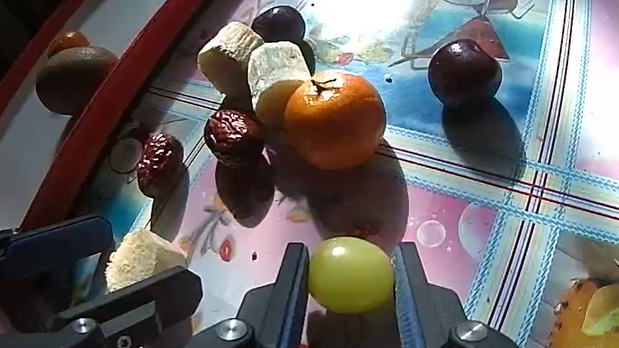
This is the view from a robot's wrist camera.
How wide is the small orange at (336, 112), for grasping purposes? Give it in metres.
Around 0.034 m across.
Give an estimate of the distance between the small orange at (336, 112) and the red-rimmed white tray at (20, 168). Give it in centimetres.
That's roughly 24.8 cm.
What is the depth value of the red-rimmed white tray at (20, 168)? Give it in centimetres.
That's 21.7 cm.
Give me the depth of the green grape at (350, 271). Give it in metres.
It's 0.111 m away.
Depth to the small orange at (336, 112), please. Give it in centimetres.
The depth is 13.0 cm.
